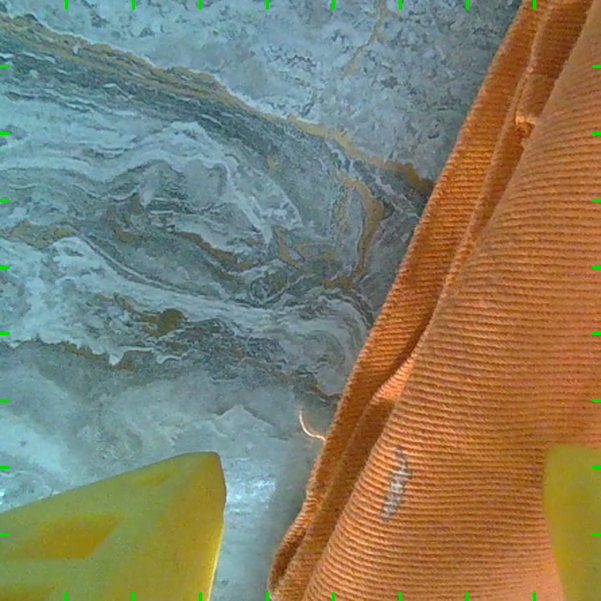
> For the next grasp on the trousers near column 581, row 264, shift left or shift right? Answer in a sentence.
With respect to the fingers, the trousers near column 581, row 264 are located on the right.
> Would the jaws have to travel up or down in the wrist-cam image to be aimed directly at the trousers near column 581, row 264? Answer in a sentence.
As shown by the wrist cam, the gripper reaches the trousers near column 581, row 264 in aim by moving up.
